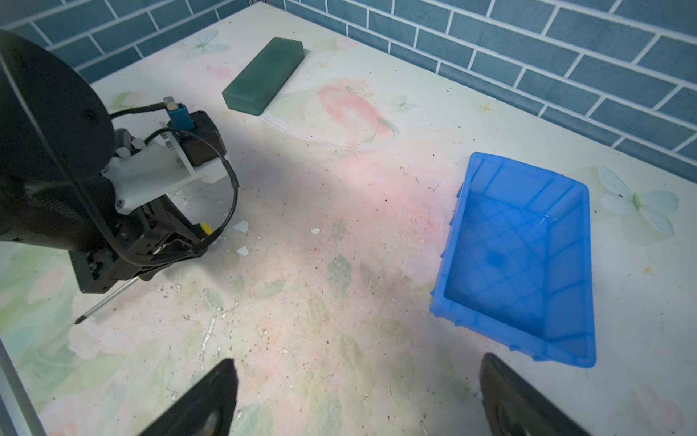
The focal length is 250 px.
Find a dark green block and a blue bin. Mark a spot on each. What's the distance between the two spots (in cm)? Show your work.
Dark green block: at (250, 91), depth ≈ 42.8 cm
Blue bin: at (514, 285), depth ≈ 28.9 cm
Gap in the image plane ≈ 46.6 cm
Depth gap = 42.8 − 28.9 = 13.9 cm
Distance = √(gap in the image plane² + depth gap²) = √(46.6² + 13.9²) = 48.6 cm
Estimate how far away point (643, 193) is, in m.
0.357
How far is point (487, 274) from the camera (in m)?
0.296
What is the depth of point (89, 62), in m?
0.502
